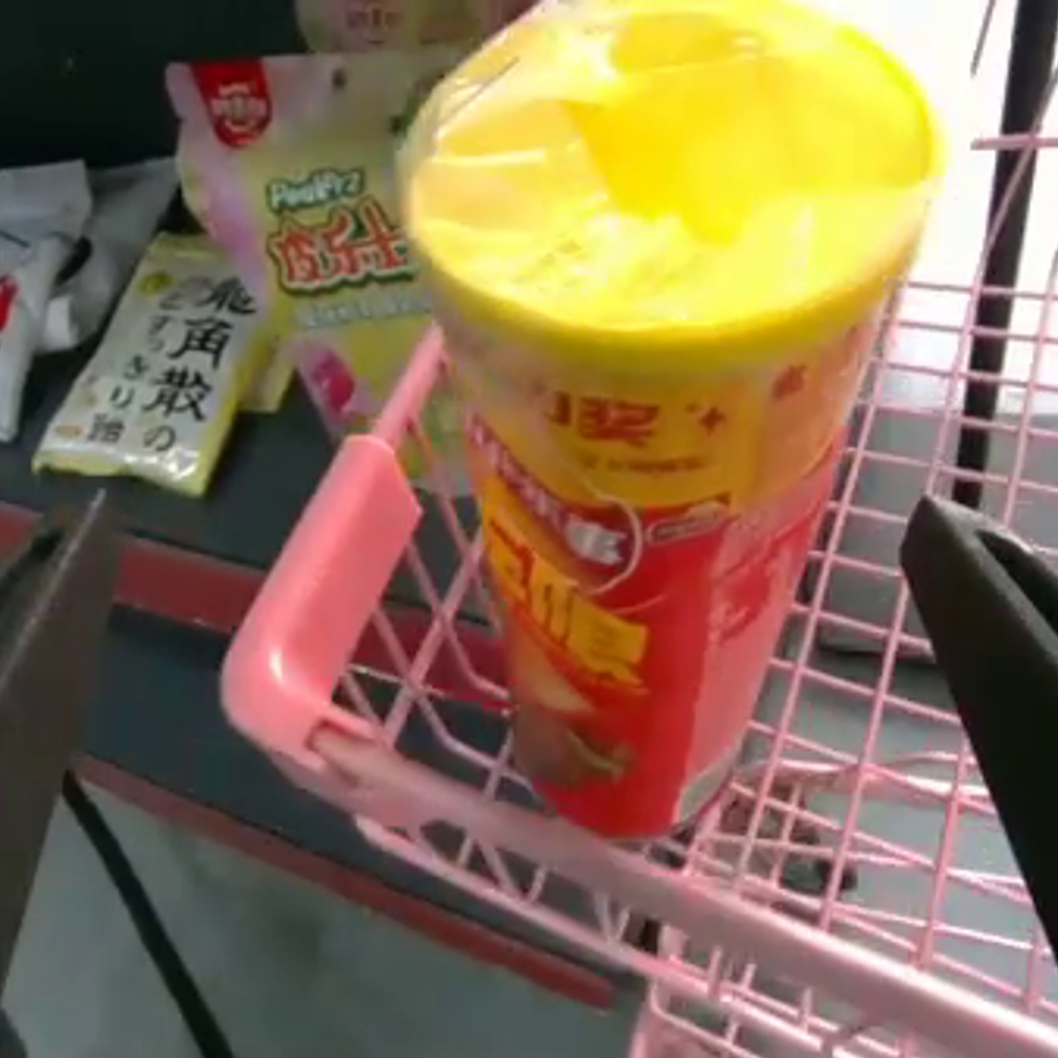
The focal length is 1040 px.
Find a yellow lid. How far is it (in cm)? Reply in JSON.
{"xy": [671, 154], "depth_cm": 12.9}
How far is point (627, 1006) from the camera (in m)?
0.762
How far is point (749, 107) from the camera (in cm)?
12.8
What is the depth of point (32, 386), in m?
0.675
